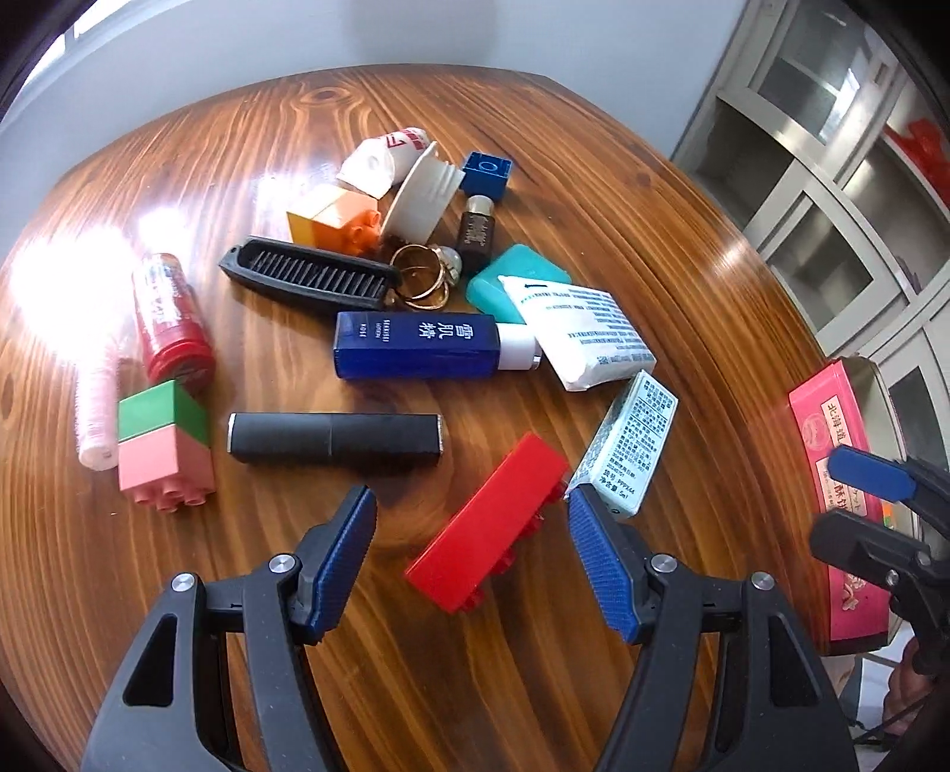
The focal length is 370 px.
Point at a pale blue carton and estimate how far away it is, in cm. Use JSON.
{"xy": [630, 445], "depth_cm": 13.7}
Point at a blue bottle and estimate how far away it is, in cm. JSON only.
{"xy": [422, 345], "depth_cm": 14.4}
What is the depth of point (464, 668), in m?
0.111
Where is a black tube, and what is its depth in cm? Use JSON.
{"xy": [335, 436], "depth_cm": 12.5}
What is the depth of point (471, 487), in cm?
14.4
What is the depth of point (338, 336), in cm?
13.9
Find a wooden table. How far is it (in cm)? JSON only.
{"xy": [594, 178], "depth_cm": 28.8}
